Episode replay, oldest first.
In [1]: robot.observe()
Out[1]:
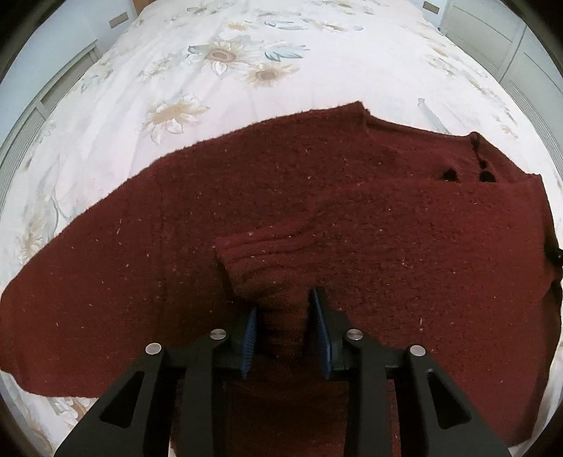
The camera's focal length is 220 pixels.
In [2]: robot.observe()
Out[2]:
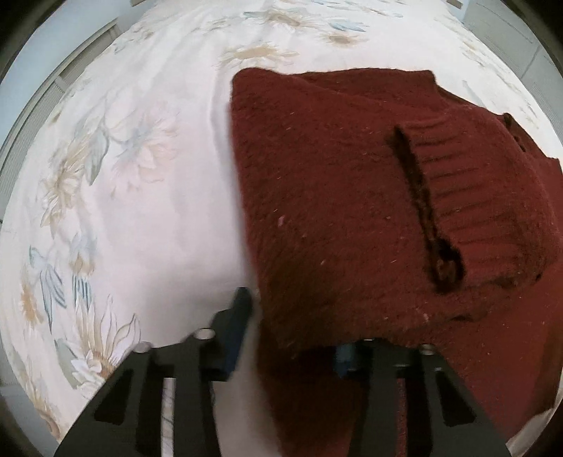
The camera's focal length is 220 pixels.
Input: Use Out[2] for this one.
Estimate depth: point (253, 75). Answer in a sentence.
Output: The depth at point (253, 75) is 11.5 cm.
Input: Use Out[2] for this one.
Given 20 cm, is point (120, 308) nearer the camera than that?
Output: yes
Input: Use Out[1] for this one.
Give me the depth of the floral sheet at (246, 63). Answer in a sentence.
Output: The camera's distance to the floral sheet at (246, 63) comes out to 21.5 cm.
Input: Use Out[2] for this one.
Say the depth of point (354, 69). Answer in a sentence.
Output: The distance between the lens and point (354, 69) is 14.1 cm.
